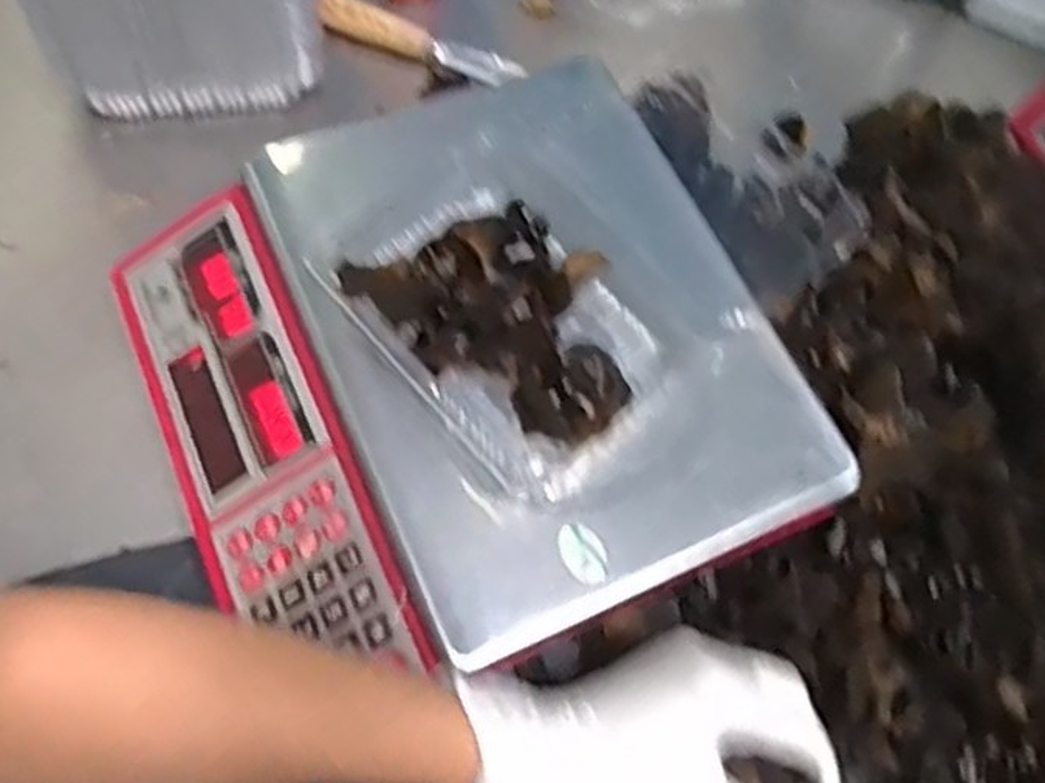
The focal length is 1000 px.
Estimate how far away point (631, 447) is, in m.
0.485
